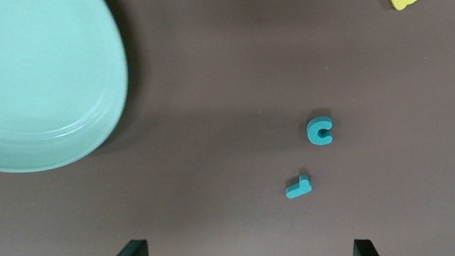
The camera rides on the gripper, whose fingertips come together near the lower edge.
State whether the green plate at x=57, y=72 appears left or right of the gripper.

left

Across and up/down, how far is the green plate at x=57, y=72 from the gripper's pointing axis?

151 mm to the left, 86 mm up

